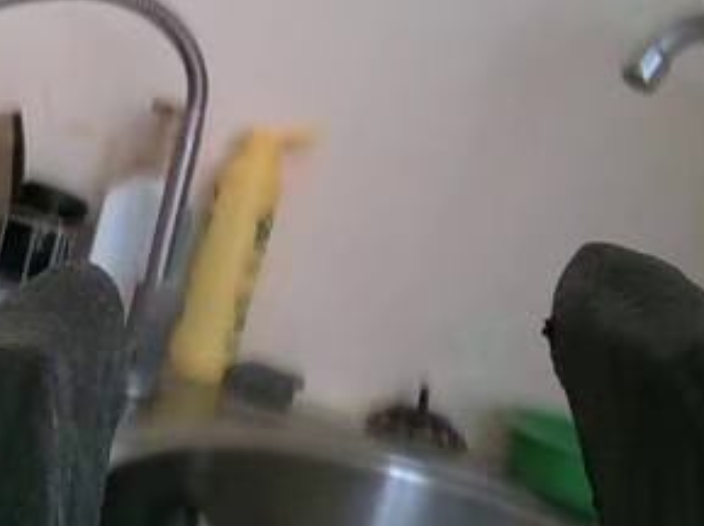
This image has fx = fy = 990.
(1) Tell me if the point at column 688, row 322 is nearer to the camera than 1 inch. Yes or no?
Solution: No
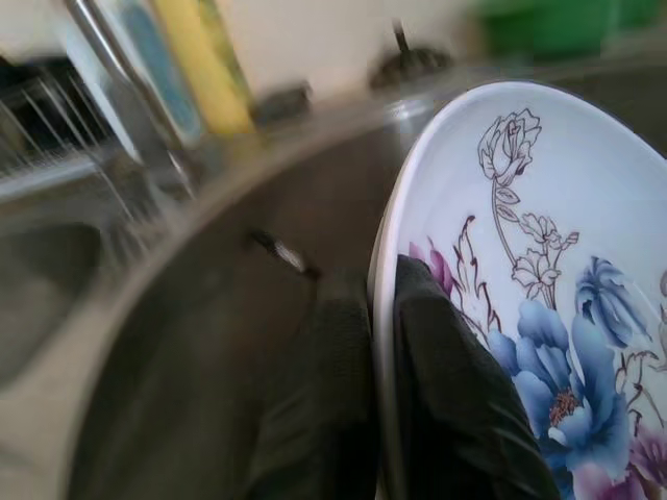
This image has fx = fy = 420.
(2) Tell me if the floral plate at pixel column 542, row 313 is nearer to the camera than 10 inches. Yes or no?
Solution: Yes
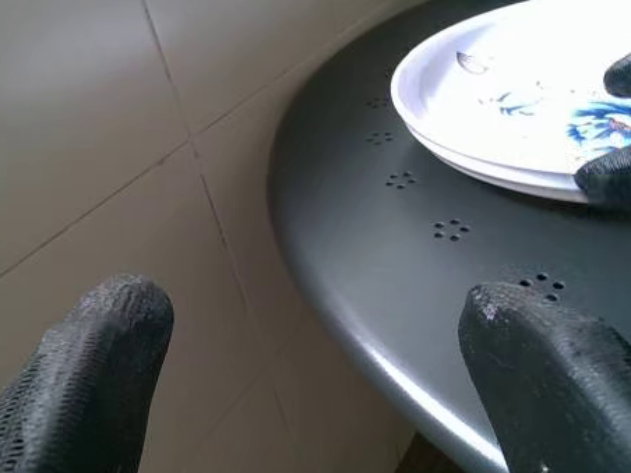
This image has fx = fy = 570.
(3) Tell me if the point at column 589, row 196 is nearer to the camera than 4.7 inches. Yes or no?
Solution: No
